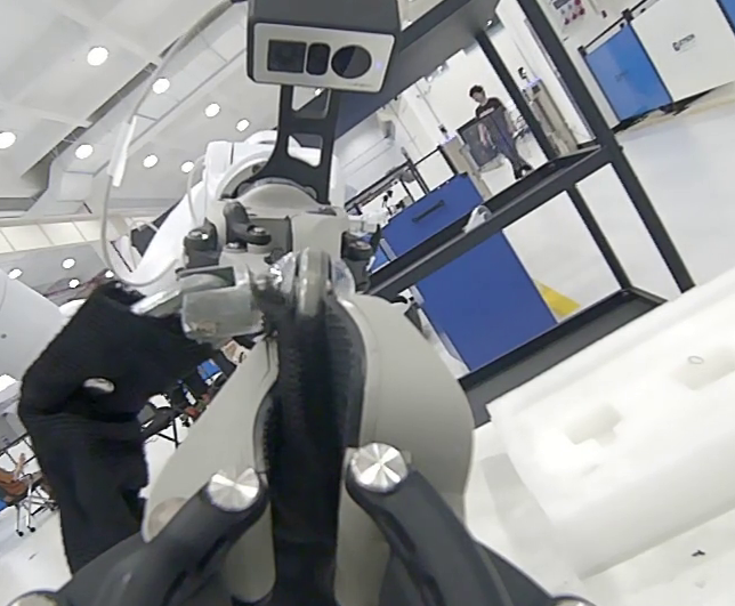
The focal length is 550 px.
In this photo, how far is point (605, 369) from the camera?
1.551 feet

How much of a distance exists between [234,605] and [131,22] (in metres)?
6.161

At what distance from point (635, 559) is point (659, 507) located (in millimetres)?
36

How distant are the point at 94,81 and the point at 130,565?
6.532 metres

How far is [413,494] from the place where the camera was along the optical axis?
0.082 metres

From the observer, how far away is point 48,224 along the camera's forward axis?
5965 mm

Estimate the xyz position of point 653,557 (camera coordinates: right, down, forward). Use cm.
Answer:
(17.1, 15.3, 32.1)

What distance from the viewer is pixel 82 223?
240.13 inches

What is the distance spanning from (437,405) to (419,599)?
0.112ft

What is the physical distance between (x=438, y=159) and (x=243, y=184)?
4542mm

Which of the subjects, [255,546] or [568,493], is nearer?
[255,546]

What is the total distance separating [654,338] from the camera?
18.66 inches

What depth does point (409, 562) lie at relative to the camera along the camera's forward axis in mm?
75

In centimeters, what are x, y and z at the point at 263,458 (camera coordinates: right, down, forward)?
(-1.9, 2.7, 9.4)

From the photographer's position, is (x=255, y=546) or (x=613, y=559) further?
(x=613, y=559)

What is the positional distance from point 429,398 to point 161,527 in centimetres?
4.9

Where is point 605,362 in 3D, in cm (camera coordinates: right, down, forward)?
(20.5, 5.2, 48.0)

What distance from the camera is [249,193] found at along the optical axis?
0.917 ft

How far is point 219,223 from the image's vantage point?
0.820 ft

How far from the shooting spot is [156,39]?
5.522 meters

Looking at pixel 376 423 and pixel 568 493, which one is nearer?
pixel 376 423
